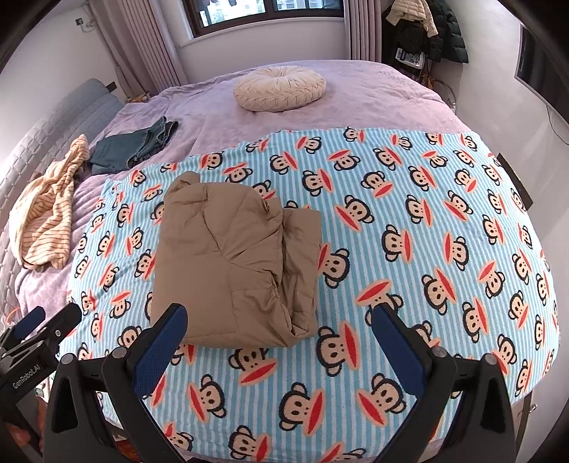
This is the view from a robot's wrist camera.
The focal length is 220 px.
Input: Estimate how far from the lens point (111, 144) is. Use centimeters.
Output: It's 73.9cm away.
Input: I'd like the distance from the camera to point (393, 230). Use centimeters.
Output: It's 40.2cm away.
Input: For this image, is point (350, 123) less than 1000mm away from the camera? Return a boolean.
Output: true
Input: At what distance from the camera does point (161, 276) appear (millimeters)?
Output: I'd estimate 324mm.
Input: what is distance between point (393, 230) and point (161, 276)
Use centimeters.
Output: Around 44.2cm.
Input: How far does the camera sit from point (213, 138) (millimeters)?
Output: 679mm, roughly.
